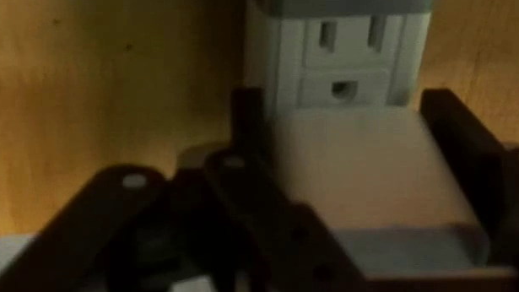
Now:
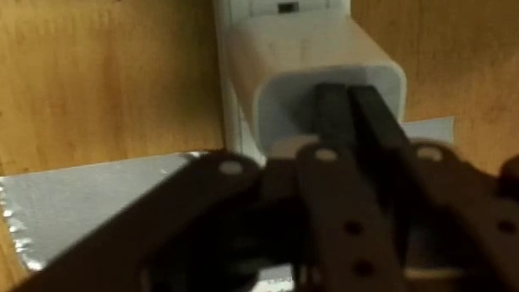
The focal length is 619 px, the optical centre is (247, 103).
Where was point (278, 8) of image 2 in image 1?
[333, 89]
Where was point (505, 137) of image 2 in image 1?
out of view
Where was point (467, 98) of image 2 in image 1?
hidden
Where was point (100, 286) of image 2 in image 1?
on the gripper
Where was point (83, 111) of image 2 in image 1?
[71, 171]
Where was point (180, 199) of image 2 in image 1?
on the gripper
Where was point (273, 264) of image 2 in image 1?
on the gripper
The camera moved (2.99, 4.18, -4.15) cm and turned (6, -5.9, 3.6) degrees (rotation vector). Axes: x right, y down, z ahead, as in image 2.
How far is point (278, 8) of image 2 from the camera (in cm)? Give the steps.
Same point in image 1: (333, 89)
Lens distortion: small
Without the rotation = (333, 89) rotated by (-6, 5.9, -3.6) degrees = (400, 147)
Disparity in y = 147 - 8 = 139 px
Pixels from centre = 147 - 103 = 44 px
Depth = (focal length * move down - pixels from centre * move ahead) / disparity = (619 * 4.18 - 44 * (-4.15)) / 139 = (2587.42 - (-182.6)) / 139 = 2770.02 / 139 = 19.9 cm
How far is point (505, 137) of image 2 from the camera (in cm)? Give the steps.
Same point in image 1: out of view, so can't triangulate
Depth ≈ 27.3 cm
